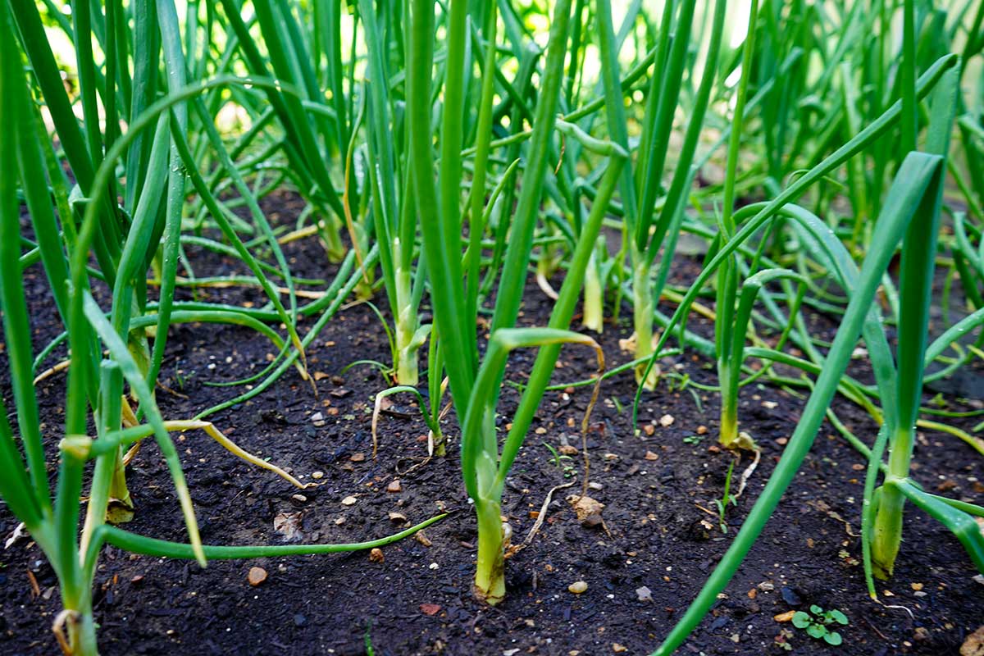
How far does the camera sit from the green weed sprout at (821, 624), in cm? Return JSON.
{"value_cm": 64}
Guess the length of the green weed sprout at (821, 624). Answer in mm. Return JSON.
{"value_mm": 31}
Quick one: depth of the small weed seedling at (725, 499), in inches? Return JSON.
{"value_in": 29}
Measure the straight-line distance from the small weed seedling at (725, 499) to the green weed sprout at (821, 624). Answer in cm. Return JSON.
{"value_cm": 12}
